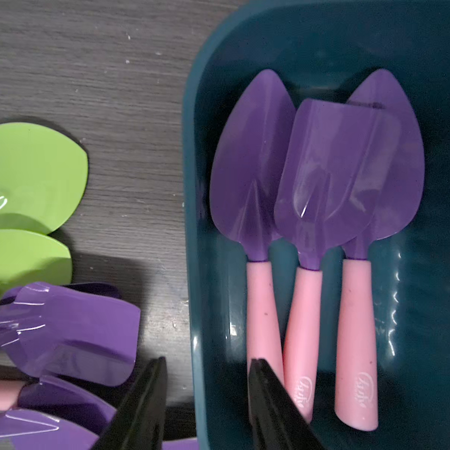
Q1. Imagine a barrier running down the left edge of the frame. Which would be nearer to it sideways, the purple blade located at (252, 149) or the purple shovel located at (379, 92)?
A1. the purple blade

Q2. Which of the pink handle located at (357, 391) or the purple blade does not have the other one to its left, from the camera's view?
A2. the purple blade

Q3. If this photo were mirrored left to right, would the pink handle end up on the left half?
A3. yes

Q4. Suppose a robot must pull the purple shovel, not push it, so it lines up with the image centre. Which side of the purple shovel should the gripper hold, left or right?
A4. left

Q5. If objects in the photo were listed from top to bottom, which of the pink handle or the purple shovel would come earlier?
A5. the purple shovel

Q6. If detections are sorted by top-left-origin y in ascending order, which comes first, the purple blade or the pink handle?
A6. the purple blade

